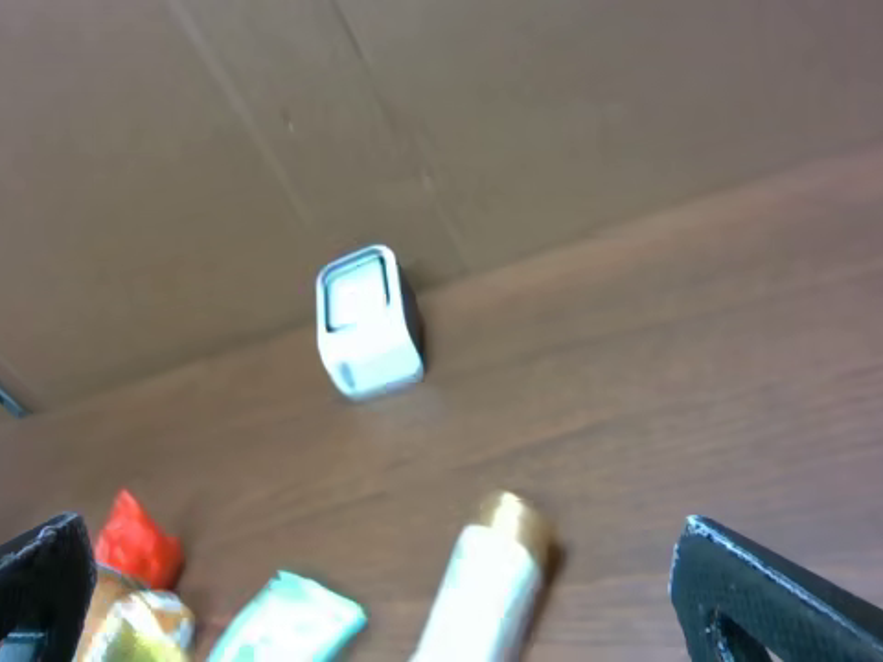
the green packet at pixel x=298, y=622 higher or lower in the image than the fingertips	lower
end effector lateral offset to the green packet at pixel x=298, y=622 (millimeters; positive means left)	54
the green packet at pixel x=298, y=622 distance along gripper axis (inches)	8
